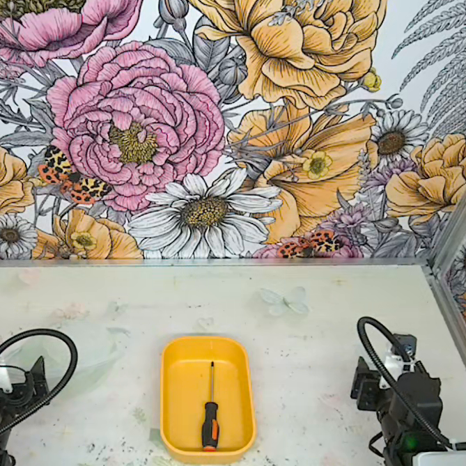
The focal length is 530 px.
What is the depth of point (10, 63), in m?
0.92
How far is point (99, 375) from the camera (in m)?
1.04
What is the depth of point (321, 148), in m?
1.05
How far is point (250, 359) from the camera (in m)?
1.07
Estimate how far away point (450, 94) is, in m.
0.97
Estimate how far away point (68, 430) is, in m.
0.96
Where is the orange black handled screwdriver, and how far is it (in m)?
(210, 428), 0.931 m
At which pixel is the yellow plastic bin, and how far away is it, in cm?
(184, 360), 103.5 cm
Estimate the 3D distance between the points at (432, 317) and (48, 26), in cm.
96.6
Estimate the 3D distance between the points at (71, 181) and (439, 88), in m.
0.72
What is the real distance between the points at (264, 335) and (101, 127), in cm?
53.5
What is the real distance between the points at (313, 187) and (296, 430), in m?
0.51
